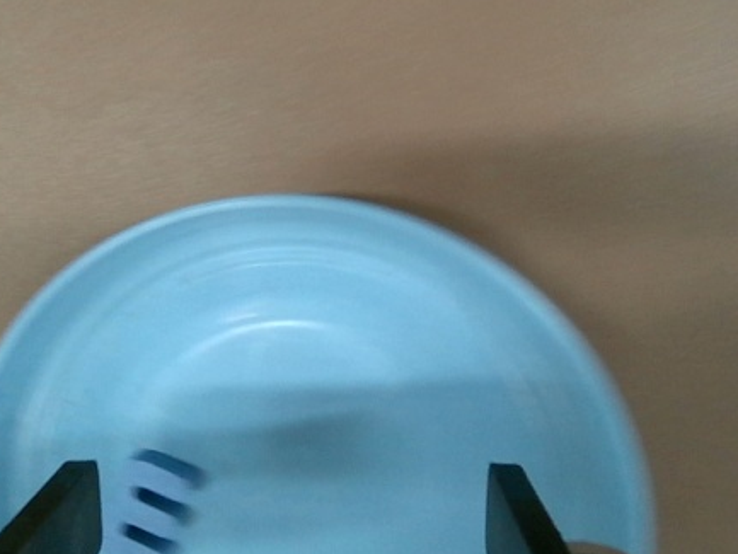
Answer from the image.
What's the z-distance of point (575, 203) from the camera, in cm?
Approx. 20.0 cm

Camera distance of the blue plate at pixel (295, 346), in cm?
Approx. 20.3 cm

Is the blue letter at pixel (159, 503) in excess of 8.4 cm from the lens? True or false?
True

Tell me the distance from the viewpoint to point (285, 58). Answer in cm.
Approx. 19.5 cm

distance camera point (198, 362)
Answer in cm.
Approx. 20.5 cm

If I'm looking through this camera, how far away is point (541, 408), in cm?
Approx. 19.7 cm

What's the camera's distance to point (423, 508), in cm?
Approx. 21.0 cm

